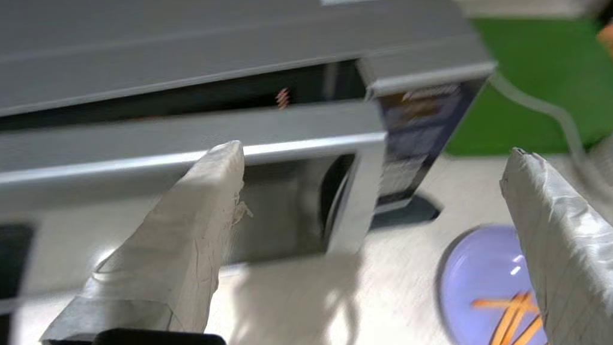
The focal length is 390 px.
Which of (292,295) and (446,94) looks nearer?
(446,94)

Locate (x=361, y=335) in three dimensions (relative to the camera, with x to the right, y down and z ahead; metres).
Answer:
(0.066, 0.195, 0.452)

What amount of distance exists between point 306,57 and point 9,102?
17.9cm

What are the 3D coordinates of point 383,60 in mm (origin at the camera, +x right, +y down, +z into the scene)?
(54, -77, 264)

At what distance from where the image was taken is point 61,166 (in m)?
0.220

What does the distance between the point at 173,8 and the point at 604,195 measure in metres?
0.602

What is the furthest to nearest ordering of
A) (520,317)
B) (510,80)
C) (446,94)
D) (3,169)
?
(510,80), (520,317), (446,94), (3,169)

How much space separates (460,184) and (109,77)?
0.465 metres

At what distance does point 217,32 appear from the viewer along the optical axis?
27.1 centimetres

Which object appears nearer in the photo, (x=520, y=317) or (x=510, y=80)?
(x=520, y=317)

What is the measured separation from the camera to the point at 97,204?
0.235 metres

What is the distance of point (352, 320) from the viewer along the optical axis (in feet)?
1.511

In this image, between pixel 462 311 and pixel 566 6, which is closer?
pixel 462 311

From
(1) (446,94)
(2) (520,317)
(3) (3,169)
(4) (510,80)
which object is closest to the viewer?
(3) (3,169)

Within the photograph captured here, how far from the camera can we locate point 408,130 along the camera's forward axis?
1.025 ft

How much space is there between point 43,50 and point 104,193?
0.347 ft

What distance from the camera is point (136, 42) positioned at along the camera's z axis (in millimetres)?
264

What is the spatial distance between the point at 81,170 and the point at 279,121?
0.369 ft

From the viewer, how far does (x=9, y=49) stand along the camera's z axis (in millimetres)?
258

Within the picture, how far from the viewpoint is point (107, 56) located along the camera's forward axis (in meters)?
0.258

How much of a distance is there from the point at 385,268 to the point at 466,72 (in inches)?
11.75

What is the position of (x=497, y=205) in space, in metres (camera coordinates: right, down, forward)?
(0.276, 0.047, 0.535)

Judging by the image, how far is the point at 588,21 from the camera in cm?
70.4
